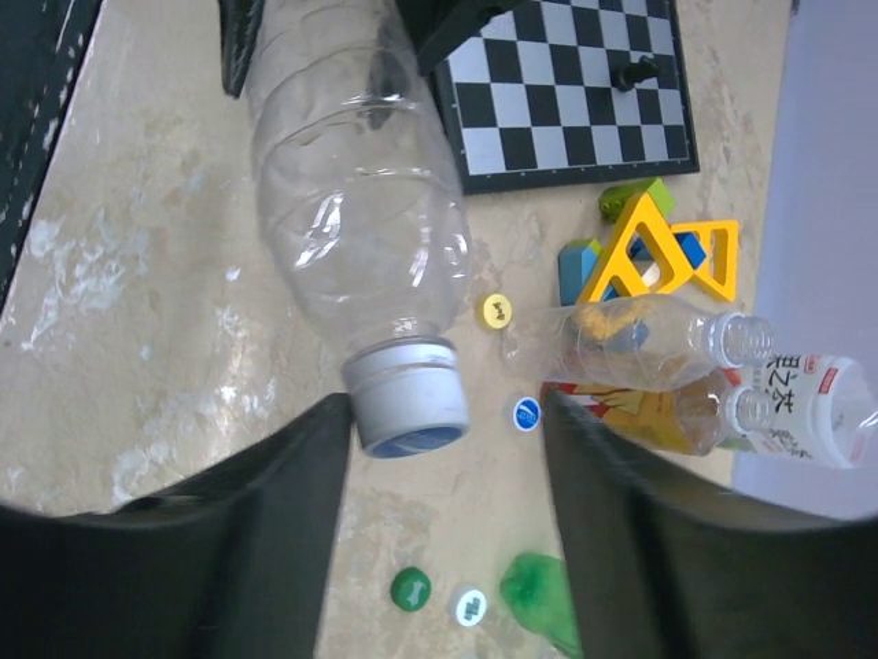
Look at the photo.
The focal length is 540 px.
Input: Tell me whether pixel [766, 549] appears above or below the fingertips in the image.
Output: Below.
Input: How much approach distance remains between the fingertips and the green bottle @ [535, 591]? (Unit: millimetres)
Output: 37 millimetres.
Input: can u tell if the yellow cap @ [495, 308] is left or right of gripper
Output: Right.
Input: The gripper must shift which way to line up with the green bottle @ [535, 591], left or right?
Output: Right.
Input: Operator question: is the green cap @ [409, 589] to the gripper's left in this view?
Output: Yes.
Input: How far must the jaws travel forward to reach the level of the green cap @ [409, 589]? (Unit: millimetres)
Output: 30 millimetres.
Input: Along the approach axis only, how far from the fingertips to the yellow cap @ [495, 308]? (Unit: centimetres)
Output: 22.1 centimetres.
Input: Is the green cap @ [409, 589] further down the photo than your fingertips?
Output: Yes.
